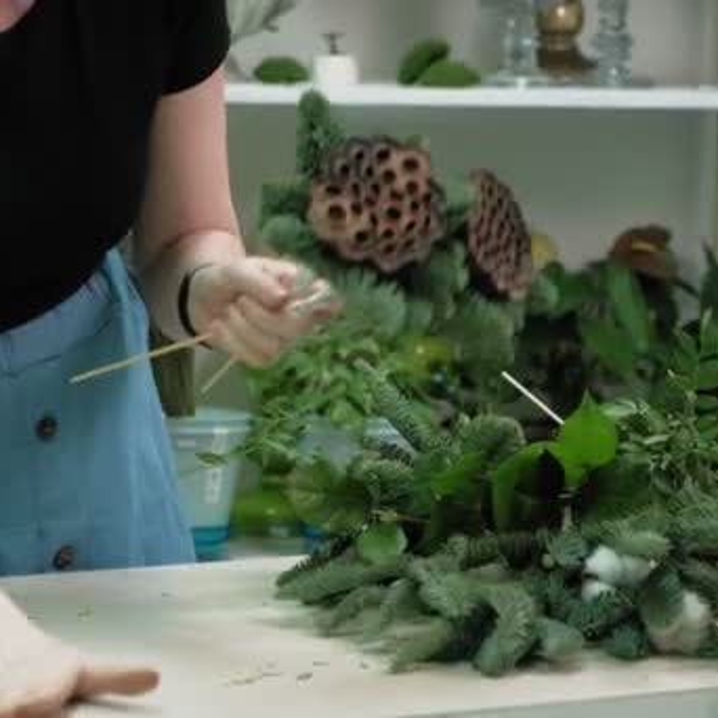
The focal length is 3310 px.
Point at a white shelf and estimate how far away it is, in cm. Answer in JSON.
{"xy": [536, 99], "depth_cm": 412.3}
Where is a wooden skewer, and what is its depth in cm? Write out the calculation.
Position in the image: (141, 357)
Edge pixels: (70, 381), (210, 336)
Size in pixels = √((210 − 70)² + (381 − 336)²) = 147 px
Actual size ≈ 11.6 cm
Distance from the camera = focal length × actual size / size in pixels = 3310 × 11.6 / 147 = 261.2 cm
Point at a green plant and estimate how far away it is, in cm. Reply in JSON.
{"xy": [542, 532], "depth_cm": 240.9}
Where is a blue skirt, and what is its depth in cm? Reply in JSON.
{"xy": [26, 446], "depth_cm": 273.0}
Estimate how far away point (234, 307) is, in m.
2.577
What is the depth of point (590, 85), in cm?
427.7
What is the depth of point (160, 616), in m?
2.434
